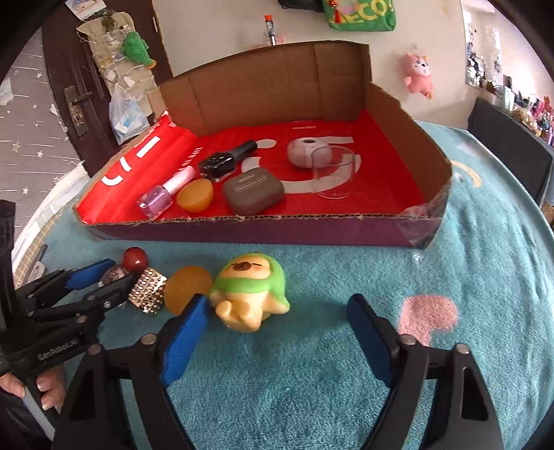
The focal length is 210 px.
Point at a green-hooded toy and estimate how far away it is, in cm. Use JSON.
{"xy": [249, 294], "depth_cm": 9.9}
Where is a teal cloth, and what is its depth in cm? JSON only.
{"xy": [450, 263], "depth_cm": 11.7}
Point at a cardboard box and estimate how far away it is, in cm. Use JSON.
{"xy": [242, 228], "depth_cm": 13.4}
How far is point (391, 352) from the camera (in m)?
0.061
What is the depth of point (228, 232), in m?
0.141
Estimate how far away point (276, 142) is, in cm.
27.1
